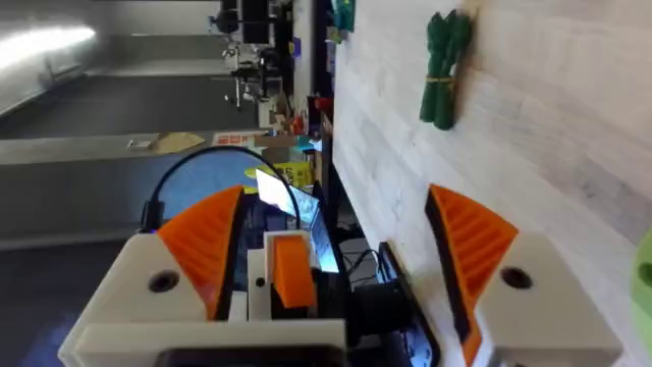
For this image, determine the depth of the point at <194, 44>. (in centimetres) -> About 490.1cm.
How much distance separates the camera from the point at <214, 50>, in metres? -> About 4.887m.
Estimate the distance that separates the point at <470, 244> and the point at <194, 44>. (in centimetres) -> About 541.9cm.
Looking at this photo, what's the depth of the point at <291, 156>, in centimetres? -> About 193.9cm.
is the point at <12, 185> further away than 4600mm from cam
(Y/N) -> N.
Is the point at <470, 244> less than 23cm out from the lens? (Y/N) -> Y.
